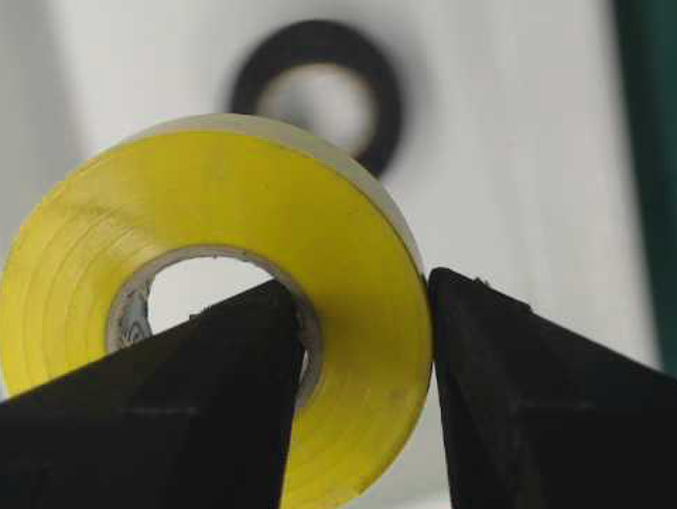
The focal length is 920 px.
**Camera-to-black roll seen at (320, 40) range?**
31.8 centimetres

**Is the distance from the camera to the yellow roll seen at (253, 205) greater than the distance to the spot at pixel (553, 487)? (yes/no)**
yes

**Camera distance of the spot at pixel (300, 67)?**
32.2 centimetres

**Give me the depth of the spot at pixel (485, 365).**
10.6 centimetres

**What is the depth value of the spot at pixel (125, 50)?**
33.0 centimetres

